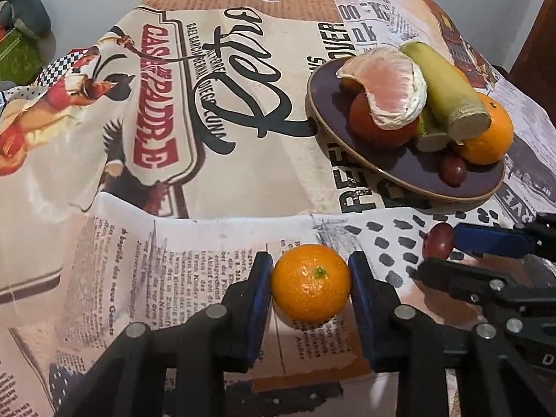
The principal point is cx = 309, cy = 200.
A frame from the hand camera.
> How is the peeled pomelo segment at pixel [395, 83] positioned relative to the camera? Give its x, y, z in centimetres, where the axes are x right, y down, z forward.
(4.9, -6.3, 15.2)
> Using the camera axes x right, y down, z forward, what are the x, y, z coordinates of the small orange mandarin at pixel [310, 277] in centimetres?
(-0.1, 3.4, 10.1)
